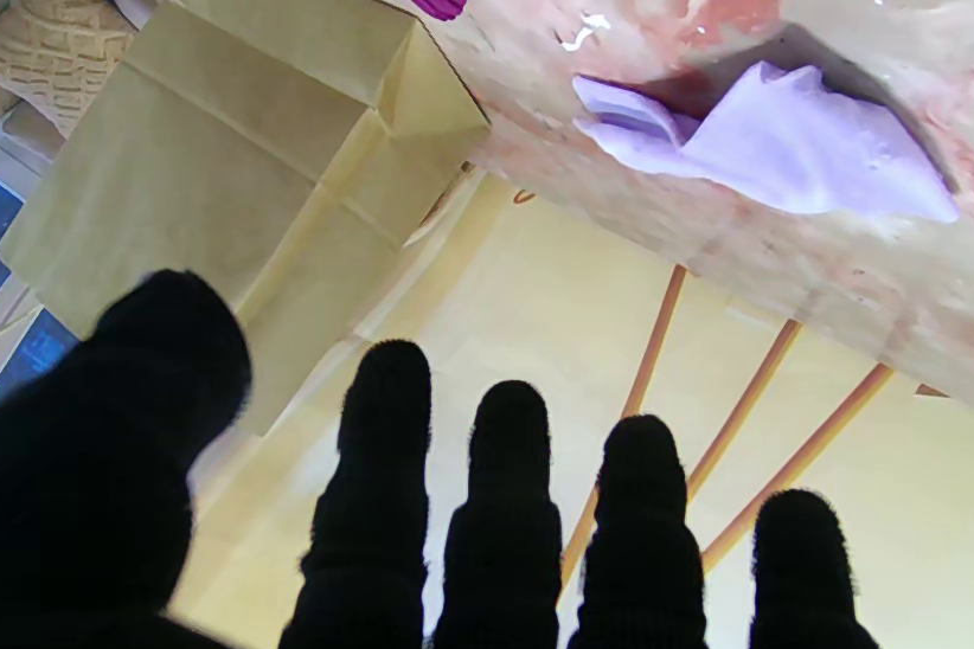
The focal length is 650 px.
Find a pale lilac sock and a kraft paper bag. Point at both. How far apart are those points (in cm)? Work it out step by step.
Pale lilac sock: pixel (767, 142), depth ≈ 22.3 cm
Kraft paper bag: pixel (210, 165), depth ≈ 39.5 cm
Gap across the image ≈ 26.7 cm
Depth gap = 39.5 − 22.3 = 17.2 cm
Total distance = √(gap across the image² + depth gap²) = √(26.7² + 17.2²) = 31.8 cm
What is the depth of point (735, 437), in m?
0.474
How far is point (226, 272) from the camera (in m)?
0.375
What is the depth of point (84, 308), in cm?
40.2
